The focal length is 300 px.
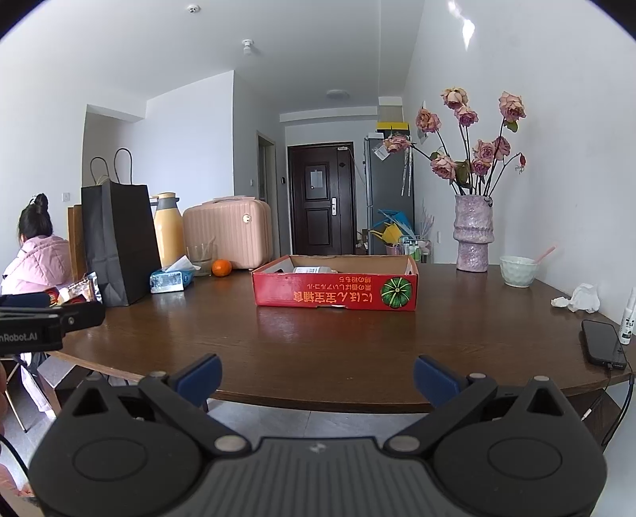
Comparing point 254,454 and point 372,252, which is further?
point 372,252

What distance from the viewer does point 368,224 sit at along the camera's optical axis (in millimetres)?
3401

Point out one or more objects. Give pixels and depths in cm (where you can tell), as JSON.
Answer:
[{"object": "tissue pack", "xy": [171, 279], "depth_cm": 73.2}, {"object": "pink jacket", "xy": [39, 259]}, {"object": "small spray bottle", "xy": [628, 317]}, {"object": "green bowl", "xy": [518, 271], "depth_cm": 61.5}, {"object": "red cardboard box", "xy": [336, 294], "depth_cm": 54.9}, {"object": "black phone", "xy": [603, 344]}]

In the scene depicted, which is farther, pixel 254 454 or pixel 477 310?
pixel 477 310

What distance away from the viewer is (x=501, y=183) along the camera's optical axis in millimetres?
935

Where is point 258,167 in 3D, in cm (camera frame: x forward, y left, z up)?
(381.0, 83.6, 166.4)

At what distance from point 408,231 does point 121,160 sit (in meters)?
3.715

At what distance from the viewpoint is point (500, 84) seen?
734 mm

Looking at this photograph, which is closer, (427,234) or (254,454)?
(254,454)

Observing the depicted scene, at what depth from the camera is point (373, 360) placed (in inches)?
14.32

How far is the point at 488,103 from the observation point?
0.894 m

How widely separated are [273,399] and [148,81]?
3779mm

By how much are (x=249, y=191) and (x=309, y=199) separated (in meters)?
1.813

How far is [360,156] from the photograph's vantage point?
4.687 m

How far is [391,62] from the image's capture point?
94.57 inches

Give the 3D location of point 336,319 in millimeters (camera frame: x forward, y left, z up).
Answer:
(507, -30, -55)

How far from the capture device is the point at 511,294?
58.3 cm

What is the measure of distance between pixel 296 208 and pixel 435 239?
3349mm
